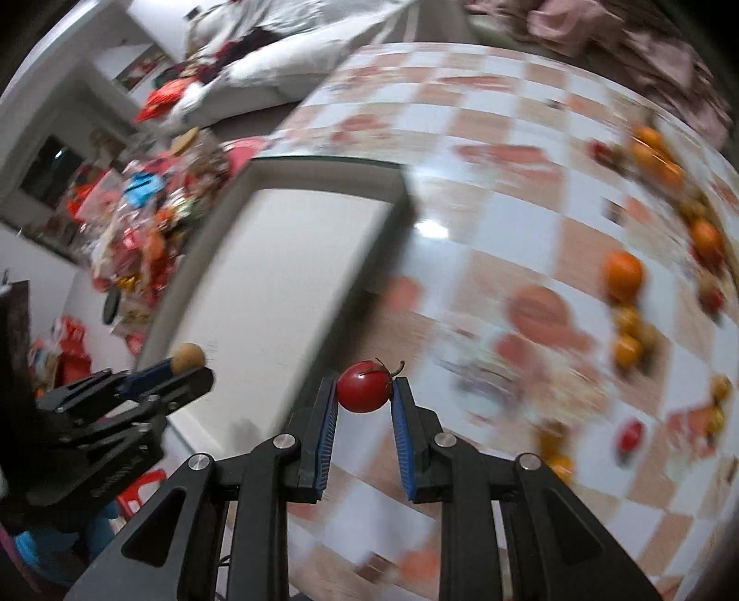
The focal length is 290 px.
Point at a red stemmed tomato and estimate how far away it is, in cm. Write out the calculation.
Position in the image: (365, 384)
Edge pixels: (336, 383), (391, 388)
Size in the image = √((391 − 336)² + (388 − 383)²) = 55 px
True size ≈ 2.3 cm
Depth = focal length × true size ÷ size in the image = 290 × 2.3 ÷ 55 = 12.1 cm
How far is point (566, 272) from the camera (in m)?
0.17
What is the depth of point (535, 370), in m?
0.16
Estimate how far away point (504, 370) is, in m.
0.17
